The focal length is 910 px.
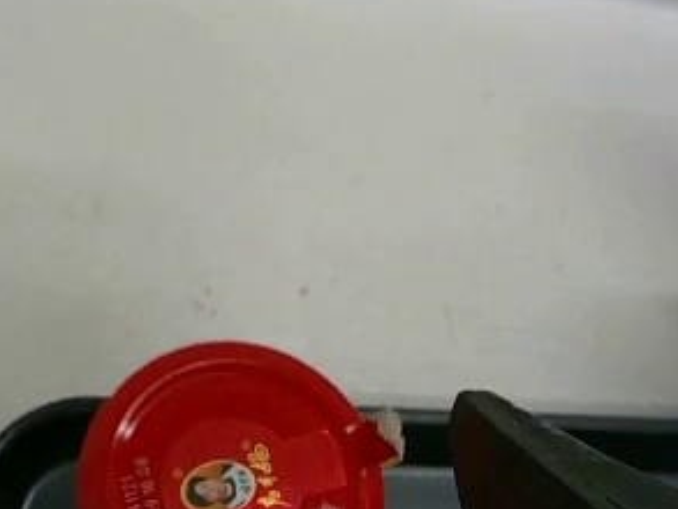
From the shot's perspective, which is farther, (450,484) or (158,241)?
(158,241)

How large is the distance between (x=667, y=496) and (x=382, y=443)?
98 millimetres

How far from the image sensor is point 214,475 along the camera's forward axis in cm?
18.7

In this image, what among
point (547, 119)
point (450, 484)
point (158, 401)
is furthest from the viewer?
point (547, 119)

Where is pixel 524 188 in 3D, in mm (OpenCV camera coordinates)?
(83, -29, 427)

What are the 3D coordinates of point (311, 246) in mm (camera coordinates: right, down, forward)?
(-12, -3, 384)

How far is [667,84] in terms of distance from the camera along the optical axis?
1.586ft

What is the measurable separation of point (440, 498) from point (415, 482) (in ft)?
0.036

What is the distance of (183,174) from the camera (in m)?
0.387

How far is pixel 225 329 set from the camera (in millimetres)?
355

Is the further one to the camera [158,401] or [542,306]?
[542,306]

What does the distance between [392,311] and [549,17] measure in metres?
0.202

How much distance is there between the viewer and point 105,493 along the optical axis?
18.0cm

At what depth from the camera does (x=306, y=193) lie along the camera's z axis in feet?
1.303

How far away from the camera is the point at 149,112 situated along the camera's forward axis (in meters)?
0.399

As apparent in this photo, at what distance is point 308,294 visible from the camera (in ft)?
1.220

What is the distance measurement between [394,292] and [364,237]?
0.093 ft

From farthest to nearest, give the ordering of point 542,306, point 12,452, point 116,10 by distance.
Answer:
point 116,10
point 542,306
point 12,452

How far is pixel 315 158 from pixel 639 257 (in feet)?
0.496

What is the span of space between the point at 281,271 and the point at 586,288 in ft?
0.442

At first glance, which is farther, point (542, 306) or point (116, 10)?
point (116, 10)

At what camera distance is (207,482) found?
18.6cm

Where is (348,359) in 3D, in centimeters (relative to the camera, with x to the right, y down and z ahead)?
(0.3, 4.2, 36.2)
